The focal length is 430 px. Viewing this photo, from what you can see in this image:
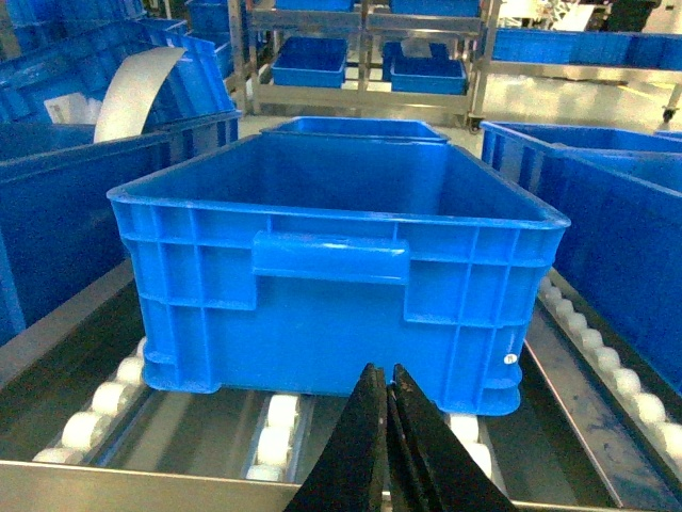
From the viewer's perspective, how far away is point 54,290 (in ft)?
1.439

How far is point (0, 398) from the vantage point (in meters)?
0.322

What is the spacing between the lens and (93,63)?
26.47 inches

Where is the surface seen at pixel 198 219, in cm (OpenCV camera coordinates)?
(-10.0, -3.2, 28.3)

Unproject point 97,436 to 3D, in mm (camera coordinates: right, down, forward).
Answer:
(-193, 129, 325)

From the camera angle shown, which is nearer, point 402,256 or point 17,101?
point 402,256

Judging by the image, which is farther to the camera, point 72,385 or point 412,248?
point 72,385

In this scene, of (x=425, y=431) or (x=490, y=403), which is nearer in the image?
(x=425, y=431)

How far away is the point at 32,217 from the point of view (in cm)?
39.9

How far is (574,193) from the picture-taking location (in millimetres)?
585

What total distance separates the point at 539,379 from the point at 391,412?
323 mm

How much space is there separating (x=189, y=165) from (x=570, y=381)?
0.393 meters

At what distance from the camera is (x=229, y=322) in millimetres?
321

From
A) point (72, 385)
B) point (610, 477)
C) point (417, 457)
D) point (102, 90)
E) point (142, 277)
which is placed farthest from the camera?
point (102, 90)

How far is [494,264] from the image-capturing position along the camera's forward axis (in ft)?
0.926

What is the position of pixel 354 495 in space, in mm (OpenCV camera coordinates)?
(1, 32, 61)

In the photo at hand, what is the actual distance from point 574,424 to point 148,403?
1.131ft

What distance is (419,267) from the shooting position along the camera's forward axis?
28.9 centimetres

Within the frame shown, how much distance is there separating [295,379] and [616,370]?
0.316 metres

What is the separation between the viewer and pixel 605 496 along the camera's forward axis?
0.263m

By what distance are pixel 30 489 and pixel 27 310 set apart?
0.195 meters

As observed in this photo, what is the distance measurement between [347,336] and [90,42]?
66.2 centimetres

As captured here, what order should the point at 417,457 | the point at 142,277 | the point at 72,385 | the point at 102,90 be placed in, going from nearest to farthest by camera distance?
1. the point at 417,457
2. the point at 142,277
3. the point at 72,385
4. the point at 102,90
